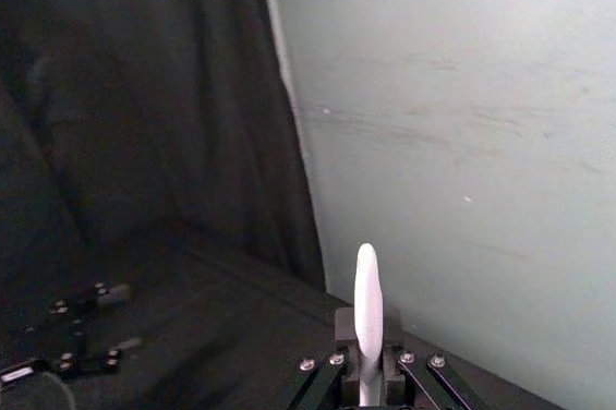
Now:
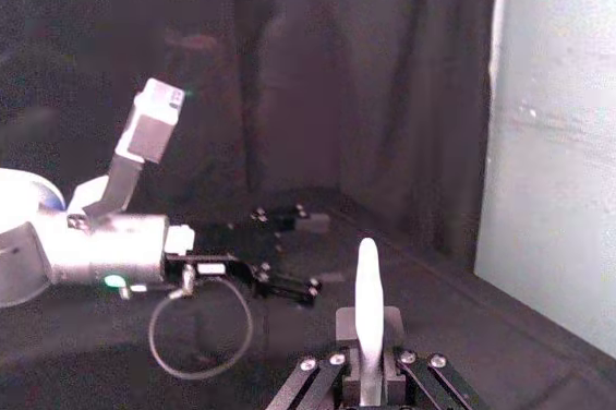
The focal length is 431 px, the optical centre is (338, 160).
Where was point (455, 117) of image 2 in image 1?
[265, 126]
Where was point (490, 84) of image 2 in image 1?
[286, 89]
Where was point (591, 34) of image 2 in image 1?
[347, 42]
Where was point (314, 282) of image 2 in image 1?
[113, 353]
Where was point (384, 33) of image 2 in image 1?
[177, 69]
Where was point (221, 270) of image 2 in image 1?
[28, 371]
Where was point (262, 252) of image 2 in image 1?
[63, 343]
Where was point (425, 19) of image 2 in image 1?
[212, 47]
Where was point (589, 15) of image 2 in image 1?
[341, 27]
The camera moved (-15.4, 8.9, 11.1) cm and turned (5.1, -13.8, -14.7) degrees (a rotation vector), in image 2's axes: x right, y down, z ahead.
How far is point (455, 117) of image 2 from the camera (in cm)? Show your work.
In image 1: (265, 126)
Lens distortion: small
With the camera's turn undone = (265, 126) rotated by (-5.1, 13.8, 14.7) degrees = (375, 160)
Parallax in x = 375 - 455 = -80 px
Pixels from centre = 375 - 338 = 37 px
Depth = (focal length * move right - pixels from centre * move ahead) / parallax = (431 * (-15.4) - 37 * 11.1) / (-80) = (-6637.4 - 410.7) / (-80) = -7048.1 / (-80) = 88.1 cm
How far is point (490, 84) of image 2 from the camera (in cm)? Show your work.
In image 1: (286, 89)
Lens distortion: small
With the camera's turn undone = (286, 89) rotated by (-5.1, 13.8, 14.7) degrees = (404, 130)
Parallax in x = 404 - 490 = -86 px
Pixels from centre = 404 - 338 = 66 px
Depth = (focal length * move right - pixels from centre * move ahead) / parallax = (431 * (-15.4) - 66 * 11.1) / (-86) = (-6637.4 - 732.6) / (-86) = -7370 / (-86) = 85.7 cm
